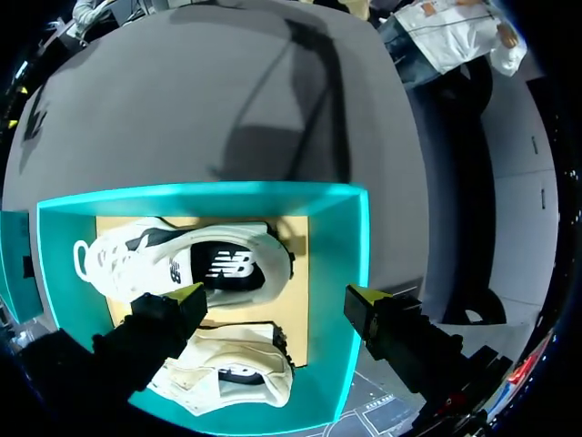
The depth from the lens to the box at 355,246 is 15 cm.
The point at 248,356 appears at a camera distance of 18 cm.
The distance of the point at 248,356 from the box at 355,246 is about 17 cm.
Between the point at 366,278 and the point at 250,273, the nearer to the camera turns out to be the point at 366,278.
